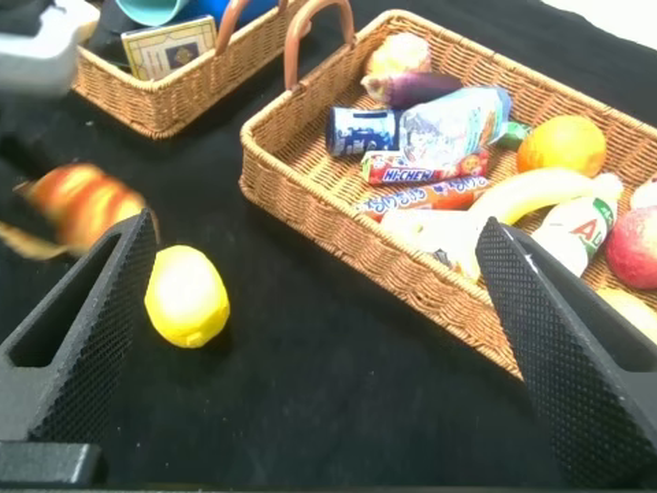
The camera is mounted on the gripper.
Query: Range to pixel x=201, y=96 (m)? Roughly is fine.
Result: 0.47 m
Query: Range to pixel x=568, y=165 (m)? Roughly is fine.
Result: 0.45 m
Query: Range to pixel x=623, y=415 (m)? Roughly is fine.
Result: 0.08 m
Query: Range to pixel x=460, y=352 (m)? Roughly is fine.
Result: 0.39 m
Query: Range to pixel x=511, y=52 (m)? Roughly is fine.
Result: 0.66 m
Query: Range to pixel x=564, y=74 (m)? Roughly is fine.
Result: 0.65 m
